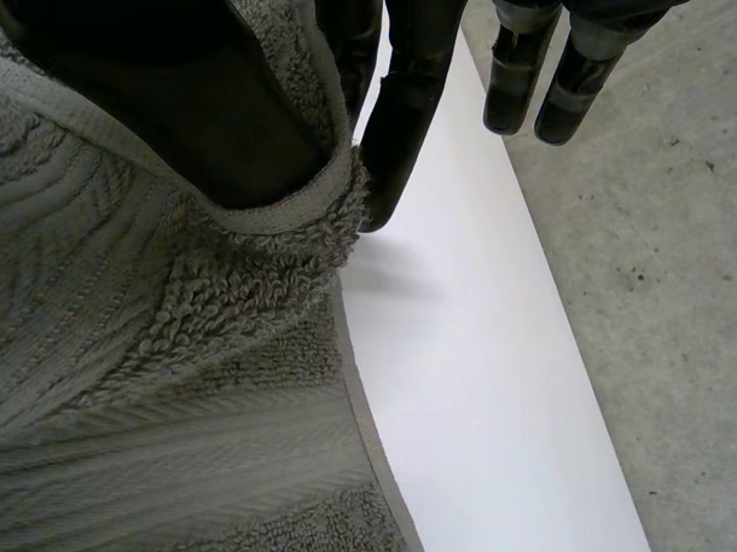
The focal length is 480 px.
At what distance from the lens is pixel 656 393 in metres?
0.44

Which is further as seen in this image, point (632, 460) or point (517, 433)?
point (632, 460)

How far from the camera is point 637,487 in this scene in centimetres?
43.9

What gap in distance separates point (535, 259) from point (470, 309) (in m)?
0.20

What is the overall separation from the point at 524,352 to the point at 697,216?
0.735 feet

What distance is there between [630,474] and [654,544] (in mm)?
58

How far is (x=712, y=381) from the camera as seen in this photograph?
0.42 metres

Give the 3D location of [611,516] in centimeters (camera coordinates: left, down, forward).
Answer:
(-19.8, 19.5, 38.9)

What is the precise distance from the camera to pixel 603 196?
1.624ft

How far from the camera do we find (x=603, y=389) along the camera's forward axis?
46.9 centimetres

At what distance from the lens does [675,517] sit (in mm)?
419

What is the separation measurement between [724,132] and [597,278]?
0.17 m

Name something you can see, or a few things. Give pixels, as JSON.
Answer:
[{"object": "towel", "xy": [160, 379]}]

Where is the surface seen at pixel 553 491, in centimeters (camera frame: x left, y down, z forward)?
(-12.4, 14.4, 32.1)

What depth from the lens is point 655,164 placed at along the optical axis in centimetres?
46.8

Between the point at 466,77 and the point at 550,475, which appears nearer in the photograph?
the point at 550,475

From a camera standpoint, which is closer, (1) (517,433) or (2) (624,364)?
(1) (517,433)

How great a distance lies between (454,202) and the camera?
0.38m
